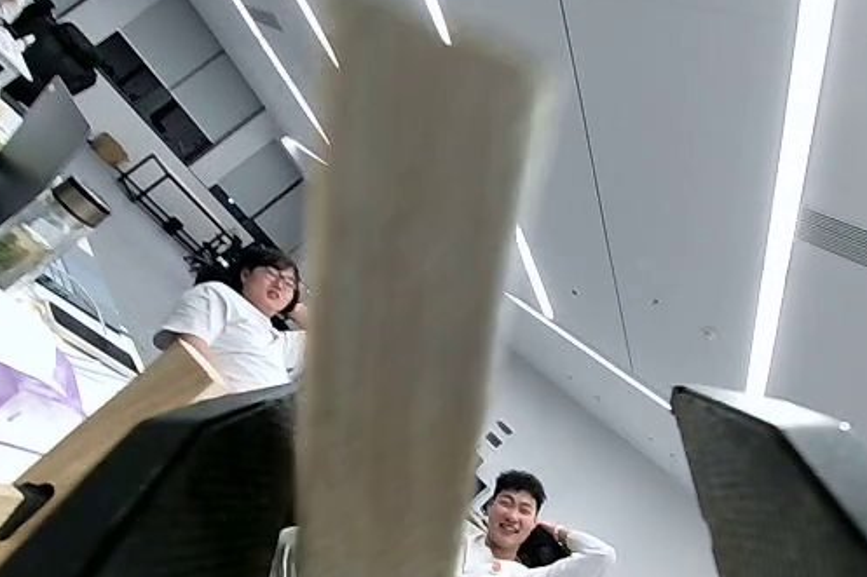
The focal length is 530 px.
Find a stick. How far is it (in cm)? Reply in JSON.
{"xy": [410, 222], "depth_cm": 6.2}
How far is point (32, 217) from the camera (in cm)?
65.2
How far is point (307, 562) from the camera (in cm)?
7.6
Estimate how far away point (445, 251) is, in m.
0.063
